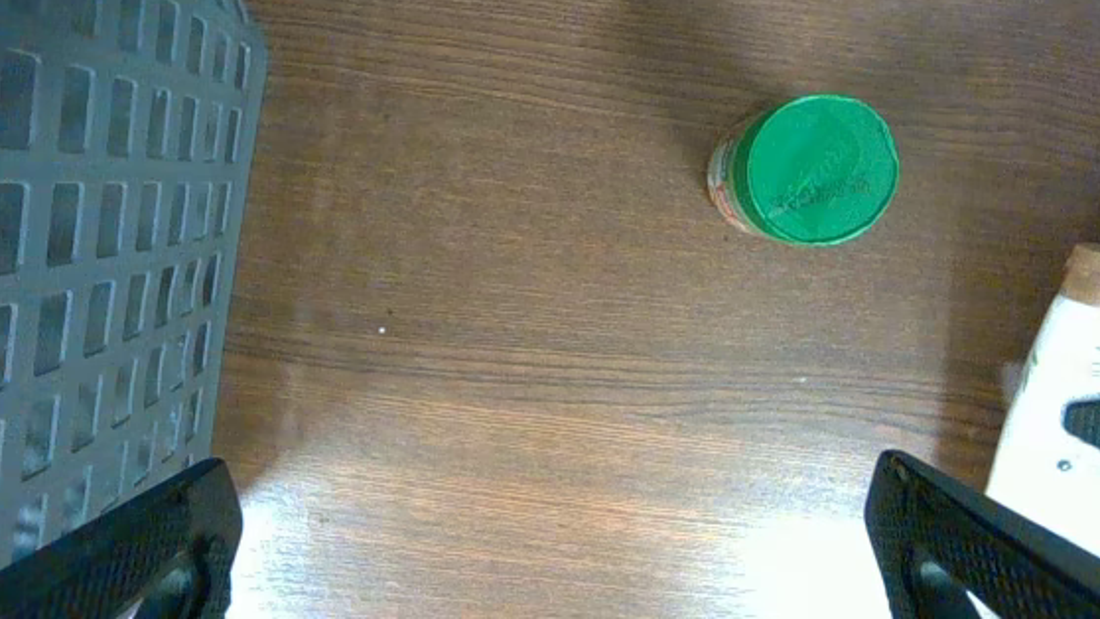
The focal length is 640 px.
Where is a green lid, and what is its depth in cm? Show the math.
Location: (817, 156)
Edge pixels: (736, 199), (893, 146)
Span in the image = √((893 - 736)² + (199 - 146)²) = 166 px
Physical span ≈ 7.0 cm
Distance = focal length × physical span / span in the image = 640 × 7.0 / 166 = 27.0 cm
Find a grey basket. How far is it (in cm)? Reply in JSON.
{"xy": [97, 54], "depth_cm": 20.9}
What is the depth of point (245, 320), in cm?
37.5
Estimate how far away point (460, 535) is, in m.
0.385
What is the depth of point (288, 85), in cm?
36.0
